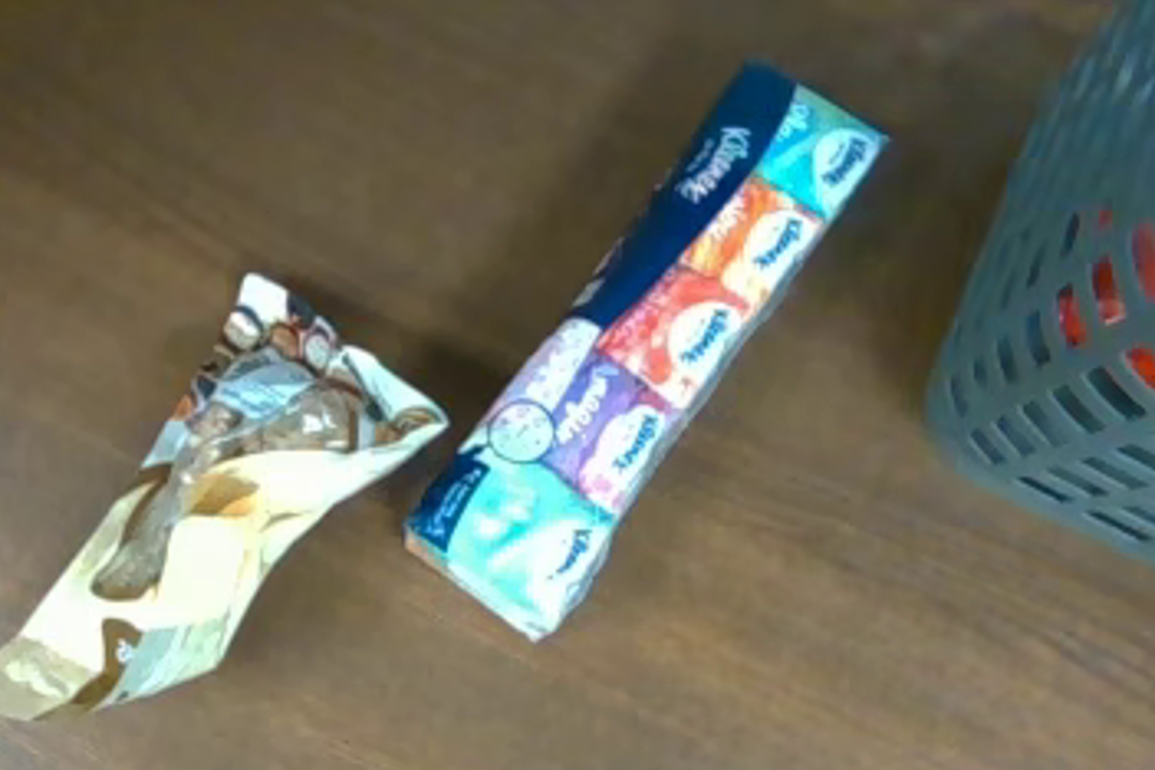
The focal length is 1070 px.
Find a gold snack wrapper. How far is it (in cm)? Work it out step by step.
Pixel: (291, 426)
Edges: (91, 708), (349, 347)
Span in the image = √((349 − 91)² + (708 − 347)²) = 444 px
Actual span ≈ 17.6 cm
Depth = focal length × actual span / span in the image = 1070 × 17.6 / 444 = 42.4 cm
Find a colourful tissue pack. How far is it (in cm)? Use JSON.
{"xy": [511, 524], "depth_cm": 41.9}
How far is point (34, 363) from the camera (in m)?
0.488
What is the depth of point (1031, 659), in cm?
47.8
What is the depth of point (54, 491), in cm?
47.6
